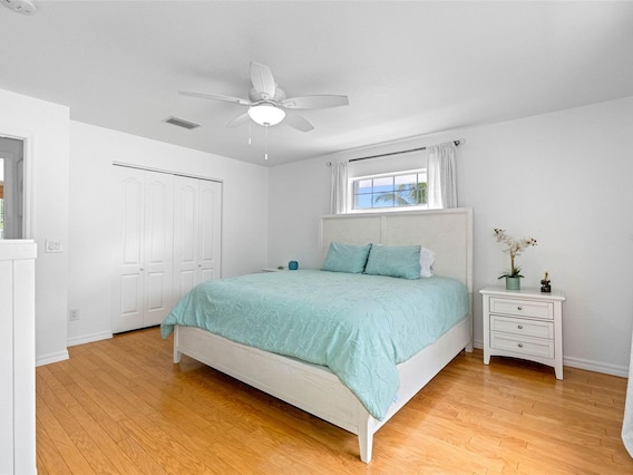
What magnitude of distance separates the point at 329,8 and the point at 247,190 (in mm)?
3906

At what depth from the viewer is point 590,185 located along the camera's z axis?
3.07 m

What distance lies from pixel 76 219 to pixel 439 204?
13.5ft

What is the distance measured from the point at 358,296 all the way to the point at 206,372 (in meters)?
1.57

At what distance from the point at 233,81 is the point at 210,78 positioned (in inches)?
7.0

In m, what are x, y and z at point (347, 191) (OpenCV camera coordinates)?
(0.44, -0.66, 4.71)

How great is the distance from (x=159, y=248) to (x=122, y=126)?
1.56 m

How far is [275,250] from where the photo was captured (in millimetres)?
5704

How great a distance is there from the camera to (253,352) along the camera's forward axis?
236 centimetres

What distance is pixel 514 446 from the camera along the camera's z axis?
1897 mm

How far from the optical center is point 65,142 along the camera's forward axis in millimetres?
3202

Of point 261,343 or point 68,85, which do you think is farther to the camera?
point 68,85

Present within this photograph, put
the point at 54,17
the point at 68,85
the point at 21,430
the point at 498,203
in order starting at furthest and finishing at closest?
the point at 498,203
the point at 68,85
the point at 54,17
the point at 21,430

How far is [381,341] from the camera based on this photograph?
6.29ft

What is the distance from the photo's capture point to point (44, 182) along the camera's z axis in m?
3.07

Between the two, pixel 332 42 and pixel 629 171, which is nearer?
pixel 332 42

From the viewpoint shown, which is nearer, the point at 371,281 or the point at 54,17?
the point at 54,17

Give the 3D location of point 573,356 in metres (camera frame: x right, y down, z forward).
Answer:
(2.43, 1.13, 3.14)

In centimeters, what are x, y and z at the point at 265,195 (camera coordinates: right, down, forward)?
(-90, -74, 582)

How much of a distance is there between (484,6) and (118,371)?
3.75m

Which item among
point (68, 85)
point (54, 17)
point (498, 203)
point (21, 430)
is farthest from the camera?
point (498, 203)

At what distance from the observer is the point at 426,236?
3.85m

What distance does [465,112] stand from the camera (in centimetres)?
324
